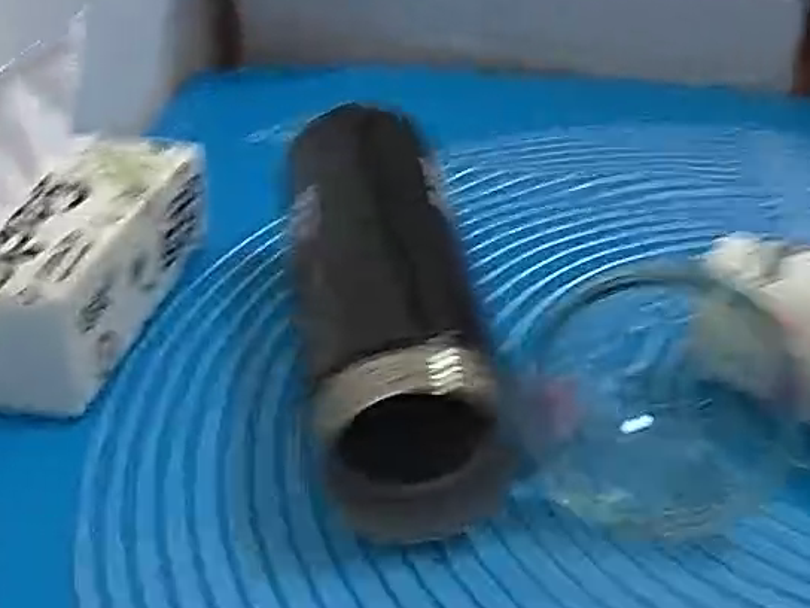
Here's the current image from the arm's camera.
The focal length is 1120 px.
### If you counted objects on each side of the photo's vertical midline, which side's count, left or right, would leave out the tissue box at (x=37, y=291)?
right

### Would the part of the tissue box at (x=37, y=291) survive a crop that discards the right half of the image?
yes

